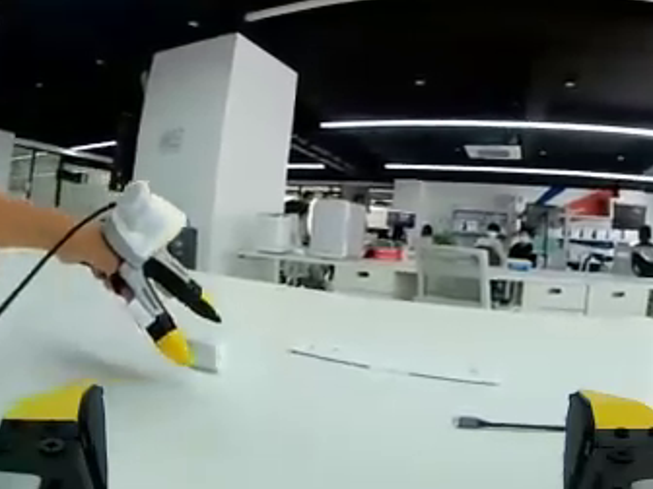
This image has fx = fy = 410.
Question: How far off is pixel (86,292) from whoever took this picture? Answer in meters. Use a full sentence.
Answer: Looking through the camera, pixel (86,292) is about 0.802 meters away.

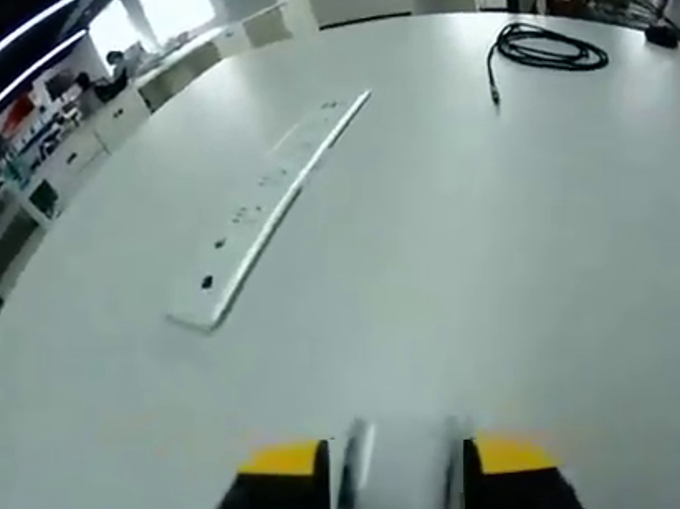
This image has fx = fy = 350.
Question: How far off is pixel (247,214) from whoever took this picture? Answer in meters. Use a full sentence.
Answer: Looking through the camera, pixel (247,214) is about 0.273 meters away.

